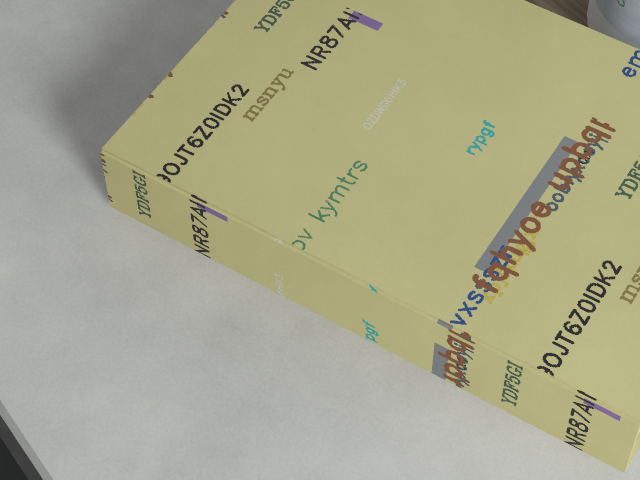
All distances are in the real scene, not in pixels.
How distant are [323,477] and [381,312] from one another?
0.160 ft

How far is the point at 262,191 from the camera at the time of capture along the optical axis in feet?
1.553

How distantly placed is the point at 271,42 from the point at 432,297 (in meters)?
0.106

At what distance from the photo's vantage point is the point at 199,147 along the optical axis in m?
0.483

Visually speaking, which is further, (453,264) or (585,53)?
(585,53)

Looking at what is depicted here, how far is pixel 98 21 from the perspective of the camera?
551 mm

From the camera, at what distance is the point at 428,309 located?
17.67 inches

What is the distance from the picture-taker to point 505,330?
445 millimetres

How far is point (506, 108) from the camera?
491mm

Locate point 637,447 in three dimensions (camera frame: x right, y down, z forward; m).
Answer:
(0.088, 0.057, 0.453)

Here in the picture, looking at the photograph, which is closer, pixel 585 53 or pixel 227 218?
pixel 227 218

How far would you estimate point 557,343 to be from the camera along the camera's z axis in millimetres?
442

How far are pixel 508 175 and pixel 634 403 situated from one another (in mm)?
82

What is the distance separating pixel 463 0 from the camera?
20.38 inches

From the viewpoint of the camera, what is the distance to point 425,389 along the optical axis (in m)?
0.466

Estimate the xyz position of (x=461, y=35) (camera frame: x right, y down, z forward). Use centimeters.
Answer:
(4.4, -6.4, 50.9)

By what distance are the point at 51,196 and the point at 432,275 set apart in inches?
5.04

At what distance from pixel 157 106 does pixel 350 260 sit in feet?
0.265

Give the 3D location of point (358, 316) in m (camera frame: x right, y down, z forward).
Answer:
(0.011, 0.022, 0.469)

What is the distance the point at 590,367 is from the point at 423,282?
52 millimetres
